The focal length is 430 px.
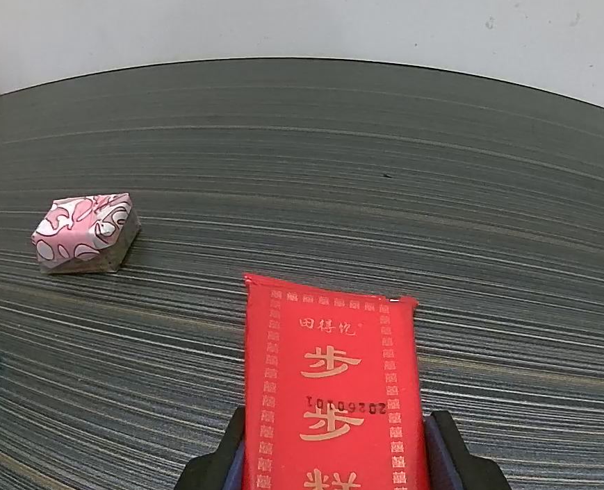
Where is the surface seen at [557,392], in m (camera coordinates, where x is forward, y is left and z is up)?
(0.136, -0.097, -0.054)

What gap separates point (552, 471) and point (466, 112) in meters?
0.271

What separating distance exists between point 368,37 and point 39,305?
1.066 ft

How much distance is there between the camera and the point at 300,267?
0.189 metres

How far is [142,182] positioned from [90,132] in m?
0.116

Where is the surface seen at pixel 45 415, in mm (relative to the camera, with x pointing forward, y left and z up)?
(138, 103, -62)

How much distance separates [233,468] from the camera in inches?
3.40

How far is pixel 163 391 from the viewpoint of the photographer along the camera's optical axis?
0.146 metres

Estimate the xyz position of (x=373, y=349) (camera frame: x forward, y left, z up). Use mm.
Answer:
(123, -21, -31)

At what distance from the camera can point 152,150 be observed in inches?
11.00

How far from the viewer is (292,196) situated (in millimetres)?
227

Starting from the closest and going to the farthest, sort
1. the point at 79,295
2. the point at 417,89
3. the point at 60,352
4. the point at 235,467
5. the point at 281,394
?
the point at 235,467
the point at 281,394
the point at 60,352
the point at 79,295
the point at 417,89

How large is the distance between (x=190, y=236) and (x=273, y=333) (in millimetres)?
100

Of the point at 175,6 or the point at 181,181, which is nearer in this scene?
the point at 181,181

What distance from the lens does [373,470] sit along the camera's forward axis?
9.4cm

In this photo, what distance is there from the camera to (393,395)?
11.1 cm

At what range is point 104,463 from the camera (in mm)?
125

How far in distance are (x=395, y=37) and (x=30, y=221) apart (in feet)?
1.035

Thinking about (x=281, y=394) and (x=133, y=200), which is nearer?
(x=281, y=394)

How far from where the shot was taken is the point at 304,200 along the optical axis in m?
0.225

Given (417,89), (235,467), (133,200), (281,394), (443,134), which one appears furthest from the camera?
(417,89)

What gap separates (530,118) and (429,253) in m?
0.208

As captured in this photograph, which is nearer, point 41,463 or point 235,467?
point 235,467
